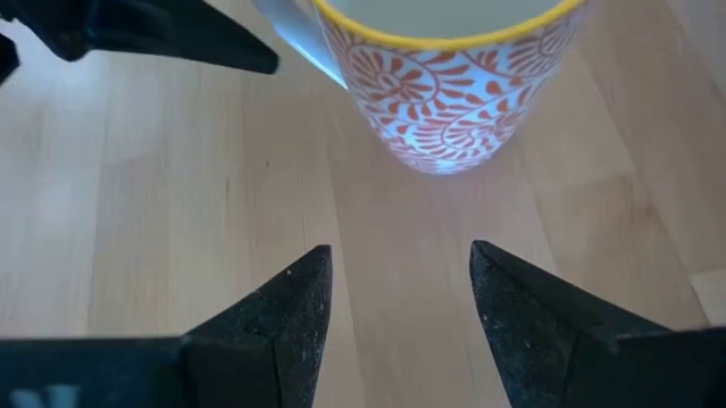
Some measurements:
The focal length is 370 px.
Checking: how far is the surface at (461, 63) from my camera right now? A rough figure will do.
0.09 metres

Please estimate how far the surface at (461, 63) lies from the surface at (658, 256). A rough figure will do.
0.13 metres

Distance of the surface at (469, 55) from the lens? A rough figure will do.
0.09 metres

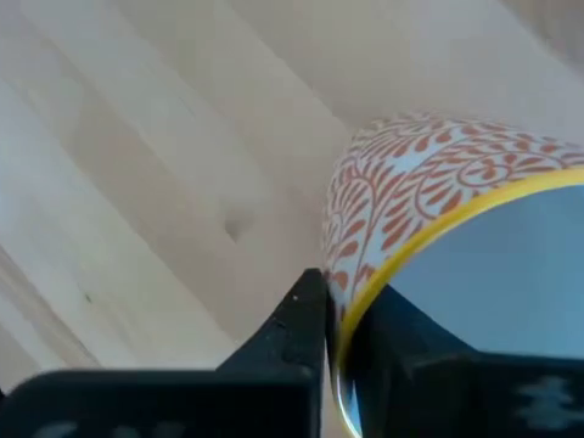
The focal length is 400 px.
Checking: how far is the surface at (521, 298) from my camera right now? A rough figure will do.
0.14 metres

Please estimate how far the surface at (387, 68) lies from the surface at (448, 90). A rough figure will do.
0.03 metres

Distance of the surface at (448, 90) from the lens? A rough figure will do.
0.20 metres

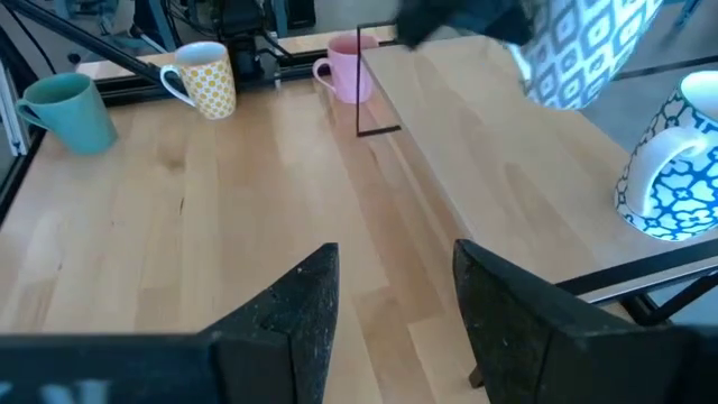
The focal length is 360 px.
Checking: how far is the surface at (360, 312) from my camera right now? A rough figure will do.
0.40 metres

Please estimate how far the surface at (319, 140) lies from the surface at (360, 312). A rough figure will do.
0.31 metres

Distance of the surface at (319, 140) from the lens? A rough figure will do.
0.60 metres

